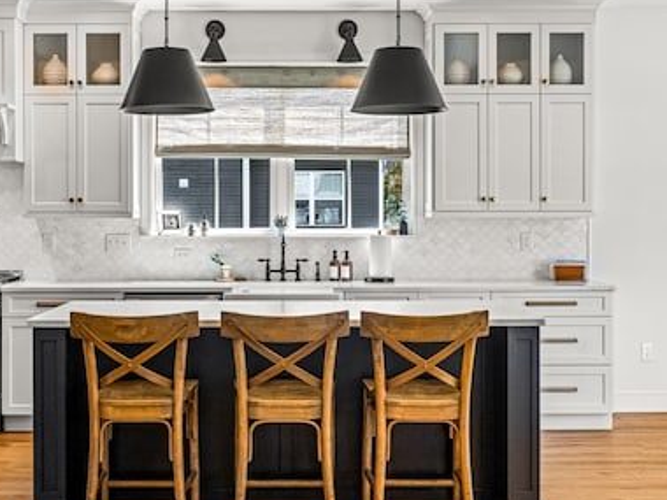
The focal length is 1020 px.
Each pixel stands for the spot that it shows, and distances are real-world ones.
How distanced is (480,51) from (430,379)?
9.07 ft

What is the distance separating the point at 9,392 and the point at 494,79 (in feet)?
11.6

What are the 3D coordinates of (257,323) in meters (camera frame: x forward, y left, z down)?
(3.85, 0.29, 0.28)

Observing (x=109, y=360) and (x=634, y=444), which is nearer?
(x=109, y=360)

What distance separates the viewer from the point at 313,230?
6.86 metres

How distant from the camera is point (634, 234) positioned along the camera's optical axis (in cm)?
685

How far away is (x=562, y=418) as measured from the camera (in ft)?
20.7

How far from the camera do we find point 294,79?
261 inches

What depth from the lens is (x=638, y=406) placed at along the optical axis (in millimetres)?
6841

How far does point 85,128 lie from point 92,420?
2.81 metres

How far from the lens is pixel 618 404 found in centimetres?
683

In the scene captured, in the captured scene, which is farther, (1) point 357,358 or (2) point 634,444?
(2) point 634,444

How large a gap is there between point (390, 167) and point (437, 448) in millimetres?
2822

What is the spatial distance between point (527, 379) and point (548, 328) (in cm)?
211

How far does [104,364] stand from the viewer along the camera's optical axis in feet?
14.6

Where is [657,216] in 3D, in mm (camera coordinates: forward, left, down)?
(6854, -2138, -222)

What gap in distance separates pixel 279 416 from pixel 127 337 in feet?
2.18

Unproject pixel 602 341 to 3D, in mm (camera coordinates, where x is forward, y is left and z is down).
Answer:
(6290, -1630, 552)

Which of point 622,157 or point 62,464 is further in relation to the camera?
point 622,157

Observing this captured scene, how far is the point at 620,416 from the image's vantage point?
669 centimetres

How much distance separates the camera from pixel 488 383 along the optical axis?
14.6 feet
